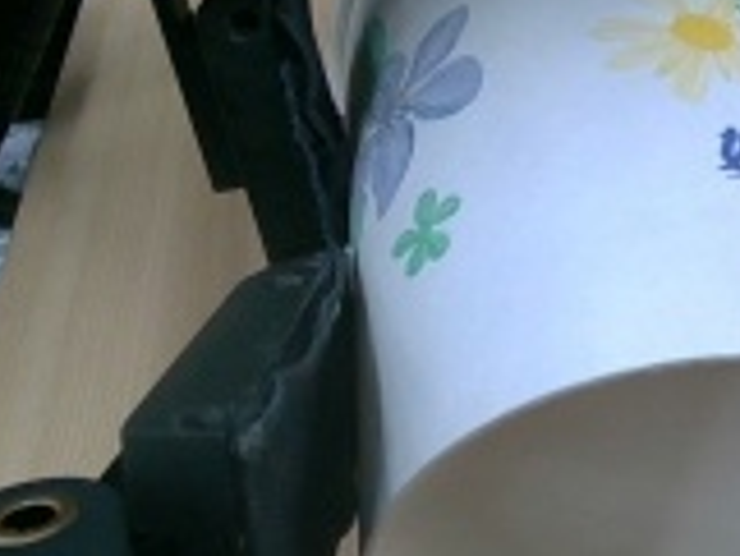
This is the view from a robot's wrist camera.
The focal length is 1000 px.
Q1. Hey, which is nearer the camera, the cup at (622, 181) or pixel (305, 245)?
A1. The cup at (622, 181), by the look of it.

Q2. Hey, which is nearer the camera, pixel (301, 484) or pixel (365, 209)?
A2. Pixel (301, 484), by the look of it.

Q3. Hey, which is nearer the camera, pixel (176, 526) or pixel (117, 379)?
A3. Pixel (176, 526), by the look of it.

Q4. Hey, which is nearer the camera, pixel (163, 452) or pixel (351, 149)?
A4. Pixel (163, 452), by the look of it.

